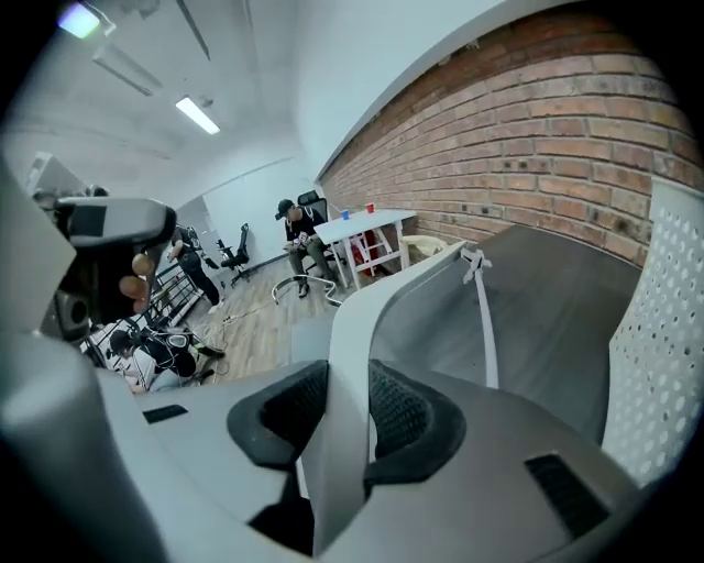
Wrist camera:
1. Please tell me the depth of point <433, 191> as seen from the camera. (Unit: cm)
around 78.1 cm
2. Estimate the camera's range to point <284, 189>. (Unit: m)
around 3.264 m
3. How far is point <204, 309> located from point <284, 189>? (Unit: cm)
around 296.5 cm
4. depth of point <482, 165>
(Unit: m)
around 0.469 m
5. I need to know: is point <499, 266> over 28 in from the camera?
no
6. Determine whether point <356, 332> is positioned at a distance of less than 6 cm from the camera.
no
